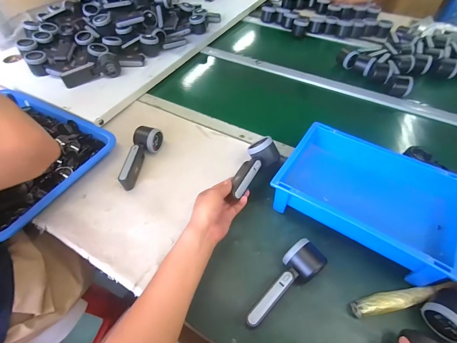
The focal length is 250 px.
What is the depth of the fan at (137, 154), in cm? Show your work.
Opposite edges: (152, 127), (128, 190)
Actual span ≈ 15.7 cm
Apparent span = √((152 - 128)² + (190 - 127)²) = 67 px
Distance from the camera = focal length · actual span / apparent span = 250 · 15.7 / 67 = 58.6 cm
